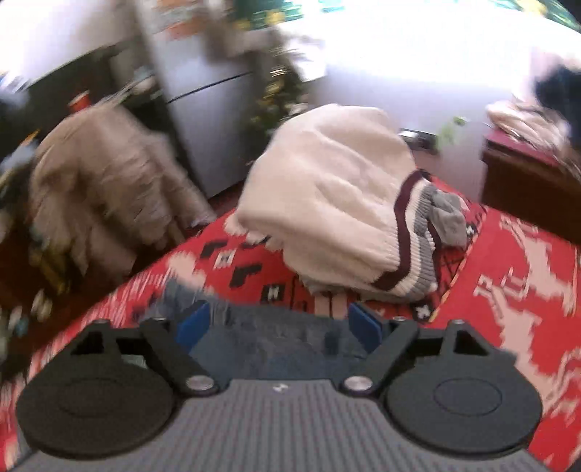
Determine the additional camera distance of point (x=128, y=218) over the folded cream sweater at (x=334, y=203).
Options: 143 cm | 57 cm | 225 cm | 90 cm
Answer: 57 cm
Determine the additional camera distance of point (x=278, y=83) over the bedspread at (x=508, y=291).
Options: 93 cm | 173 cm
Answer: 93 cm
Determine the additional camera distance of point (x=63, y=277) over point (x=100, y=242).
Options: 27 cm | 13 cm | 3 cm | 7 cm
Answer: 27 cm
